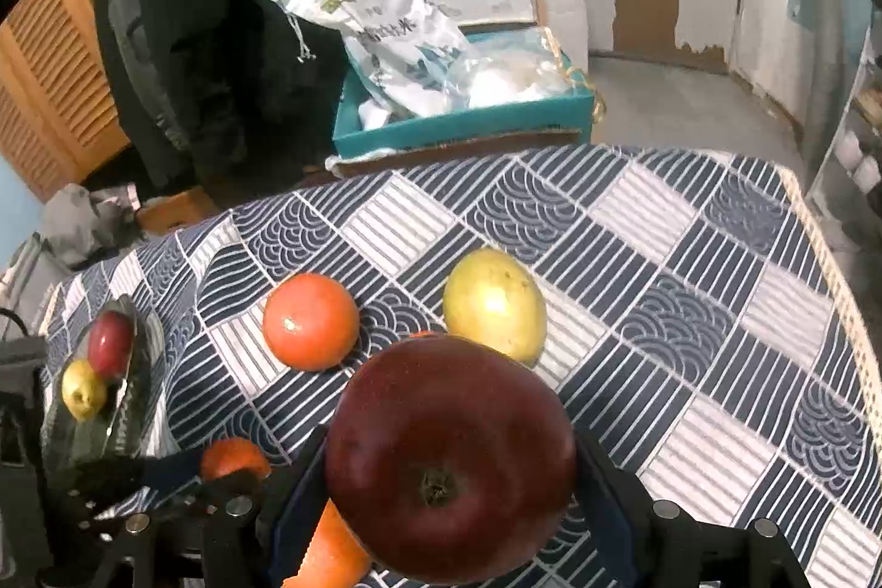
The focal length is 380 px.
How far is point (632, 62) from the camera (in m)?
1.11
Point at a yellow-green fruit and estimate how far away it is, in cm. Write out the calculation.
Location: (493, 300)
Edge pixels: (447, 280), (546, 320)
Apparent size = √((546 − 447)² + (320 − 280)²) = 107 px
Actual size ≈ 6.2 cm
Depth = focal length × actual size ÷ apparent size = 380 × 6.2 ÷ 107 = 22.0 cm
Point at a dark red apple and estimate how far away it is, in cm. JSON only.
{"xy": [452, 449], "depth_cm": 7.7}
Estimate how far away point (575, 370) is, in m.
0.24
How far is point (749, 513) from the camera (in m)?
0.16
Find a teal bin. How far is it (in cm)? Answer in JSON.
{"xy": [571, 109], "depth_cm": 40.5}
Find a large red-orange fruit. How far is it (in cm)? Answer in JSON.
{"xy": [309, 314], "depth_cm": 22.4}
